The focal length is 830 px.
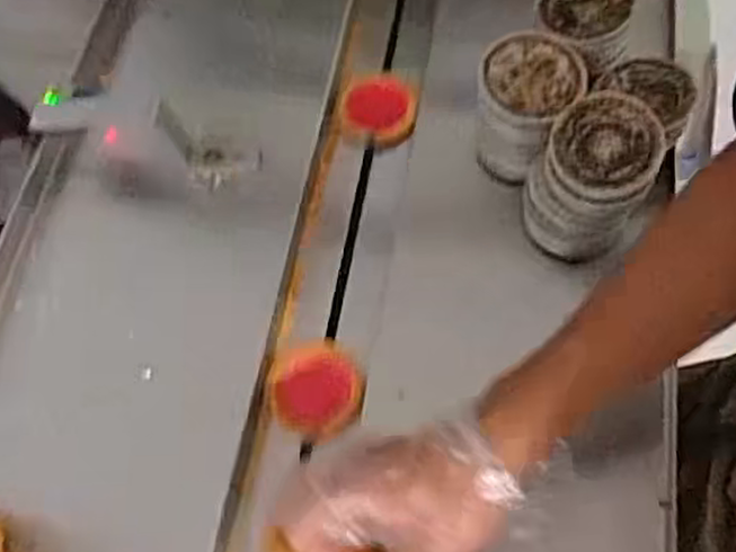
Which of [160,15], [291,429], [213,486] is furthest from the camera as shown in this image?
[160,15]

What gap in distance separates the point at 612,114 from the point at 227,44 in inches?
20.64

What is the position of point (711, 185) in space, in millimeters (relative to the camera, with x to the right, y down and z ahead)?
(194, -51, 447)

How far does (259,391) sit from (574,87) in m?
0.313

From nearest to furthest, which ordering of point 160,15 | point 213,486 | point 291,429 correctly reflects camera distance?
point 291,429 < point 213,486 < point 160,15

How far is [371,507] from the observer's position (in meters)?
0.449

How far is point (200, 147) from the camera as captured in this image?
0.688 metres

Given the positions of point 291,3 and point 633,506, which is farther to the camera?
point 291,3

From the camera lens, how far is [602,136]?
1.815 feet

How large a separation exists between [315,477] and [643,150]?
29.7cm

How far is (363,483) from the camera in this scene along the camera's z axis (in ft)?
1.488

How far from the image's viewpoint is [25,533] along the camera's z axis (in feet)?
2.016

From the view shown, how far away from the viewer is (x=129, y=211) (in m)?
0.719

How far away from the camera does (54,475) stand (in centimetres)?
63.4

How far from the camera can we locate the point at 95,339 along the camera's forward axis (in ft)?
2.166

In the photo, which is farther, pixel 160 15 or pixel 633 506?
pixel 160 15

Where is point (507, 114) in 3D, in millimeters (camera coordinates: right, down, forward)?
(100, -114, 573)

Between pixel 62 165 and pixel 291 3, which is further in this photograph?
pixel 291 3

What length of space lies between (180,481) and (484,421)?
303mm

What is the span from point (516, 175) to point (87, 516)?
400 mm

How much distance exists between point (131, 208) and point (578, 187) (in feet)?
1.244

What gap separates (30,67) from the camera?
75.18 inches

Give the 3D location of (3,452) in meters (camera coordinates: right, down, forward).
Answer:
(-0.248, 0.120, 0.624)
